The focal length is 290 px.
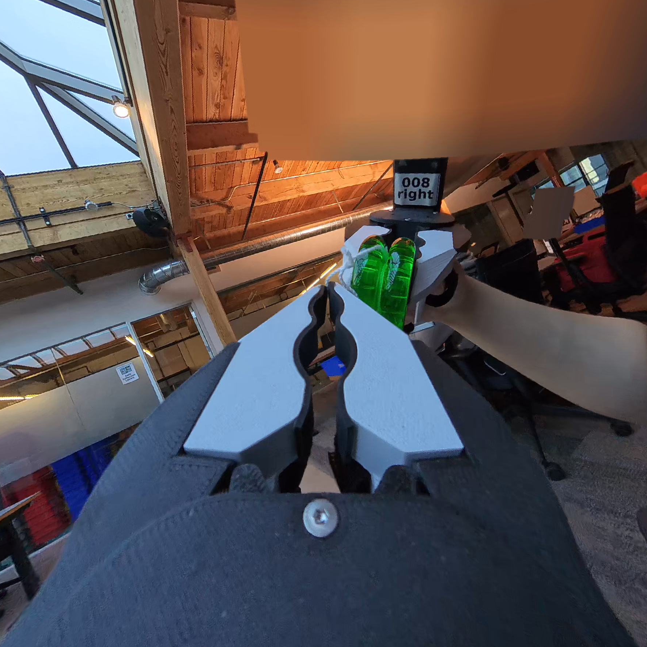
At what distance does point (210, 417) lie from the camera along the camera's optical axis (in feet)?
0.24

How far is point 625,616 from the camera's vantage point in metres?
0.77

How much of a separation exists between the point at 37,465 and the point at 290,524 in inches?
223.29

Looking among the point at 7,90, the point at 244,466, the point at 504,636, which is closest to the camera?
the point at 504,636

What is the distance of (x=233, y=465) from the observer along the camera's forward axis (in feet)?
0.21

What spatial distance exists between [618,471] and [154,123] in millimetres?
3323

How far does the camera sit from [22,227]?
323.1 centimetres

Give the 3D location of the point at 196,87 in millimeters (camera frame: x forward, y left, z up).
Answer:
(2607, 1151, 2136)

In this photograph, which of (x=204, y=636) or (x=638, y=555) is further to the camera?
(x=638, y=555)

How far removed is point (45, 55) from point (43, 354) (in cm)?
355.2

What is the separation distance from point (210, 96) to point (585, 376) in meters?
3.56

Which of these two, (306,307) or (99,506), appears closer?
(99,506)

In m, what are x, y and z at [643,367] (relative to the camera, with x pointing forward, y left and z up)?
(0.272, -0.302, -0.041)

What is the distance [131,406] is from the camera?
445.7 cm

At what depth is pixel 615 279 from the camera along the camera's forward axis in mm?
1859

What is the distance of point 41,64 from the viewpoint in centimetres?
296.1

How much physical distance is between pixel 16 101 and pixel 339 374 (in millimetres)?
4353

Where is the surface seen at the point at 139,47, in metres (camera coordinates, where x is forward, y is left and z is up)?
(1.687, 1.077, 1.617)

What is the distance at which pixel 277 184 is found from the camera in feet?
15.00

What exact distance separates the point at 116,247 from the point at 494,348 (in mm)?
5476

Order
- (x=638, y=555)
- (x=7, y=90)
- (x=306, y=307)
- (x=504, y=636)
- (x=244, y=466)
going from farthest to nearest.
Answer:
(x=7, y=90), (x=638, y=555), (x=306, y=307), (x=244, y=466), (x=504, y=636)

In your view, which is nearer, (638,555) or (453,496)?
(453,496)

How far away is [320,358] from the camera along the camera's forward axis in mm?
3446
